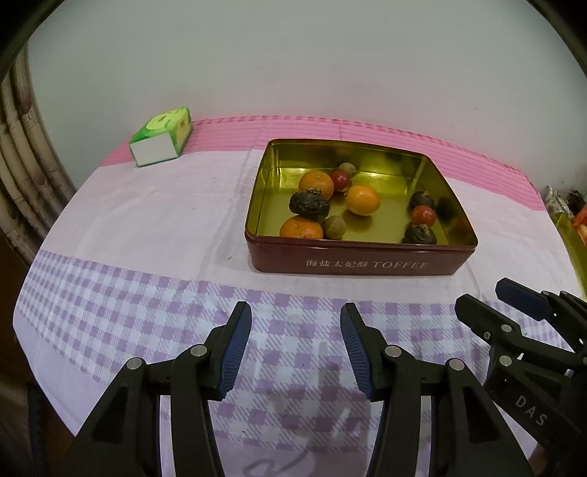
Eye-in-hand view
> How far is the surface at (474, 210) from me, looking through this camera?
Around 28.0 cm
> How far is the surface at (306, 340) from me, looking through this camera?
Around 17.8 cm
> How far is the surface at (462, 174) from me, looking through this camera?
Around 34.3 cm
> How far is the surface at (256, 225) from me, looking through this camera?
Around 23.9 cm
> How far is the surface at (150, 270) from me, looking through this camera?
Around 21.3 cm
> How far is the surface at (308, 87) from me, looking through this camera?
Around 38.2 cm
